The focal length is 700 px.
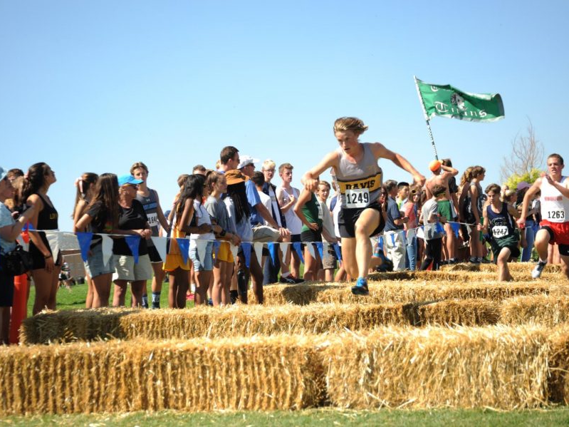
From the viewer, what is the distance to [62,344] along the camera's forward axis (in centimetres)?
560

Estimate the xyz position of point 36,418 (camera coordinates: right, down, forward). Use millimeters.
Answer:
(-1783, 1476, 5045)

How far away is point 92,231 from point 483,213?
761 centimetres

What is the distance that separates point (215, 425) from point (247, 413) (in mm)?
419

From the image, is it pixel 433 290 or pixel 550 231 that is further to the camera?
pixel 550 231

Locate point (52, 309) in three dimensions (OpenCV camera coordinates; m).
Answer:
(-2.71, 1.11, 8.19)

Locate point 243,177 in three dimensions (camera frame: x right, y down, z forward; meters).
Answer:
(-0.60, -0.53, 10.21)

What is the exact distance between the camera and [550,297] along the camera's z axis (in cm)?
748

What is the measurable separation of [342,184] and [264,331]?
2.36 meters

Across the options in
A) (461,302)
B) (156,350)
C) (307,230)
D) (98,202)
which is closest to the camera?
(156,350)

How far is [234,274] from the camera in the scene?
37.5 ft

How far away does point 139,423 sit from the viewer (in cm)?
476

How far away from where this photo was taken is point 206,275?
9.43m

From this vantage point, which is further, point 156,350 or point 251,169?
point 251,169

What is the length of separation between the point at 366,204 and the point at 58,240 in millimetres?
3687

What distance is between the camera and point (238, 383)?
204 inches

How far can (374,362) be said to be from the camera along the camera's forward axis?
5056mm

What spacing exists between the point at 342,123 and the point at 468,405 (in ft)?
13.2

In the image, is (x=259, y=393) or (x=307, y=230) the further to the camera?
(x=307, y=230)

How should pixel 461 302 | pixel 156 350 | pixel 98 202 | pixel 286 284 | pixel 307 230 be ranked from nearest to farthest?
pixel 156 350 < pixel 461 302 < pixel 98 202 < pixel 286 284 < pixel 307 230

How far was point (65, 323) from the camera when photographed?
6.88m

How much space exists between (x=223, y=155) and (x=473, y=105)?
10.6 metres

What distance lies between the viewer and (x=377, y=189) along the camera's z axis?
27.2 feet
